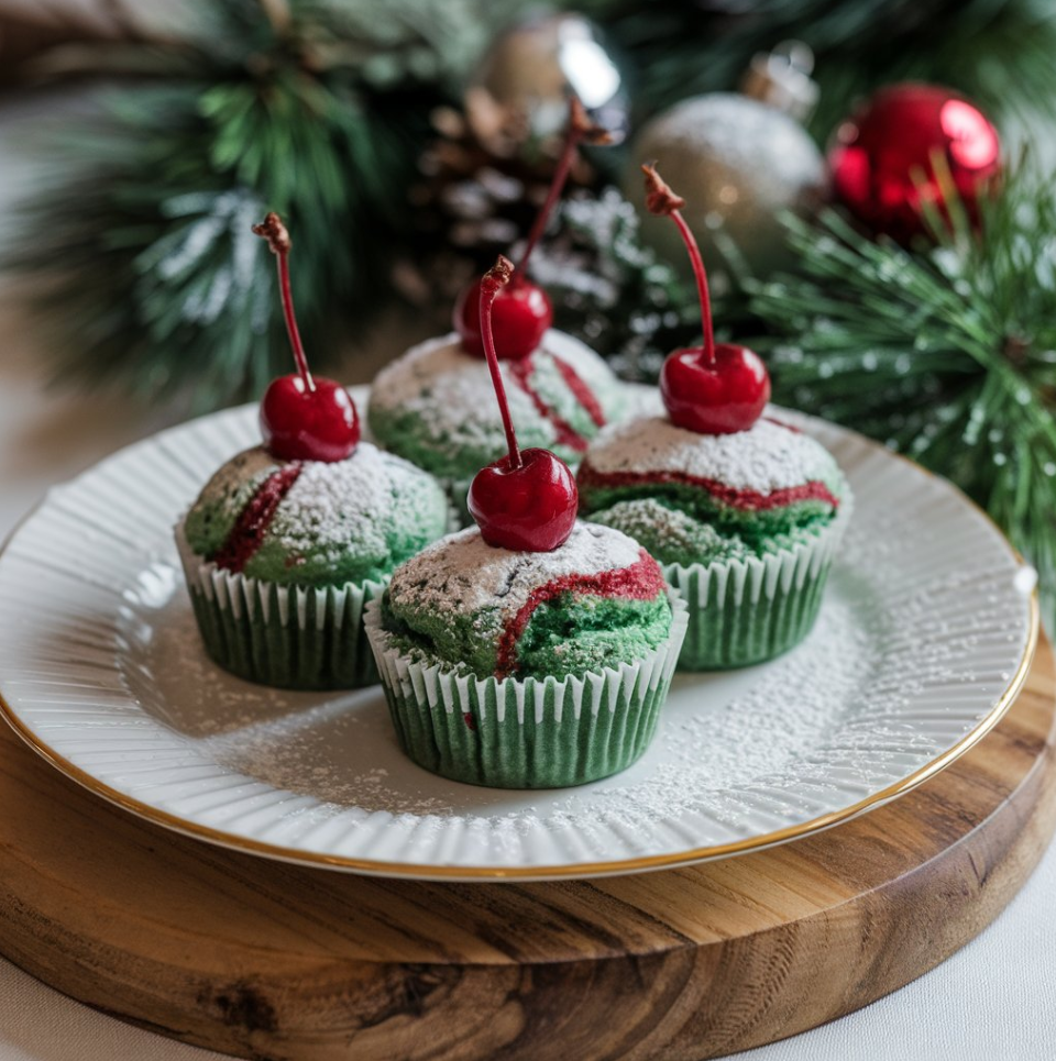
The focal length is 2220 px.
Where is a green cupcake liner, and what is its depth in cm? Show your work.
Location: (525, 716)
Edge pixels: (391, 714), (657, 716)
Apparent span = √((657 - 391)² + (716 - 714)²) = 266 px
Actual span ≈ 5.6 cm
Depth = focal length · actual span / apparent span = 2220 · 5.6 / 266 = 46.7 cm
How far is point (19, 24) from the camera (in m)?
0.87
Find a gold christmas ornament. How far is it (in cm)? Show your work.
Location: (735, 166)
Edge pixels: (680, 269), (803, 45)
Apparent span = √((803 - 680)² + (269 - 45)²) = 256 px
Actual span ≈ 7.2 cm
Depth = focal length · actual span / apparent span = 2220 · 7.2 / 256 = 62.4 cm
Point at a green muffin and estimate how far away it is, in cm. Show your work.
Location: (527, 656)
Edge pixels: (380, 670), (679, 643)
Apparent span = √((679 - 380)² + (670 - 643)²) = 300 px
Actual span ≈ 6.2 cm
Depth = focal length · actual span / apparent span = 2220 · 6.2 / 300 = 45.9 cm
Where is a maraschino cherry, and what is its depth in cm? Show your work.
Location: (518, 475)
Edge pixels: (487, 271), (534, 552)
Apparent span = √((534 - 487)² + (552 - 271)²) = 285 px
Actual span ≈ 5.8 cm
Depth = focal length · actual span / apparent span = 2220 · 5.8 / 285 = 45.2 cm
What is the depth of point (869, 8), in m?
0.73
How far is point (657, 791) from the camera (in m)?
0.47
